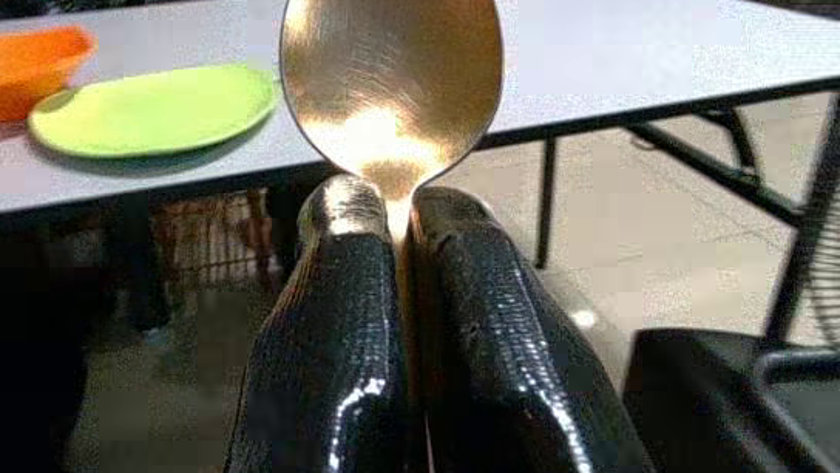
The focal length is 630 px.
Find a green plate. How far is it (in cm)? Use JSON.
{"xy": [193, 107], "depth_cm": 56.8}
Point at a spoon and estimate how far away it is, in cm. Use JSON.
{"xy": [392, 53], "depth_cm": 12.2}
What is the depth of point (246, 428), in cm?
5.8
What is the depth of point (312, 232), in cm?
8.3
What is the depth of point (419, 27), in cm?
12.3
